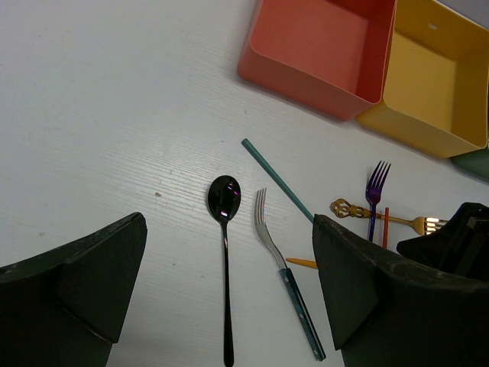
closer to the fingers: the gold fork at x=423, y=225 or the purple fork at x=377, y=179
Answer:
the purple fork
